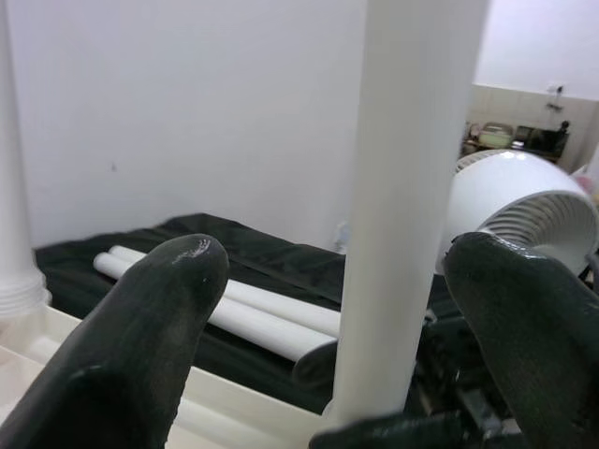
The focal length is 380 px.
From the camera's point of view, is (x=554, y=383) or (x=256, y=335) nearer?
(x=554, y=383)

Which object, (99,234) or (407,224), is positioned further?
(99,234)

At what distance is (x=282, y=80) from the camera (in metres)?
0.808

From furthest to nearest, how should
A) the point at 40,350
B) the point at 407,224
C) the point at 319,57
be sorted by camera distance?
the point at 319,57 > the point at 40,350 > the point at 407,224

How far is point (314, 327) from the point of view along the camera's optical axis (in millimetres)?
418

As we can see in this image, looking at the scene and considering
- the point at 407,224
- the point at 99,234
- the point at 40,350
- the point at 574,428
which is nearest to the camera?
the point at 574,428

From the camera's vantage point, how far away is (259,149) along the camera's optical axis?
0.815 metres

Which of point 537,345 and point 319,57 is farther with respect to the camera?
point 319,57

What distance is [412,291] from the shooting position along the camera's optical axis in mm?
137

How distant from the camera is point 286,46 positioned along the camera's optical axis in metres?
0.793

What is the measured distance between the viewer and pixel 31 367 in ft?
1.002

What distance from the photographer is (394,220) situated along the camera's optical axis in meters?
0.128

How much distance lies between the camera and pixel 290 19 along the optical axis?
782mm

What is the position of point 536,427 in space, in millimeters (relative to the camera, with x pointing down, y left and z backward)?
(37, -42, -69)

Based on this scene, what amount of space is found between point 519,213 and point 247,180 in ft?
1.678

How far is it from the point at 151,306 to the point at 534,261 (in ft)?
0.247

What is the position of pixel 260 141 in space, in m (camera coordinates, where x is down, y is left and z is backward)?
(-0.171, 0.091, -0.813)

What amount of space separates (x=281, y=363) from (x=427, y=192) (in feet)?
1.020

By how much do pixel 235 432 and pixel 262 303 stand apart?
0.558 ft

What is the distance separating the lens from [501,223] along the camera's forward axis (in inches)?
21.15

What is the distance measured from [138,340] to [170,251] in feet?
0.079

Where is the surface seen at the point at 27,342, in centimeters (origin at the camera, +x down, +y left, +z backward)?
(10.2, 23.4, -32.1)

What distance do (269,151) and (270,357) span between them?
0.531m
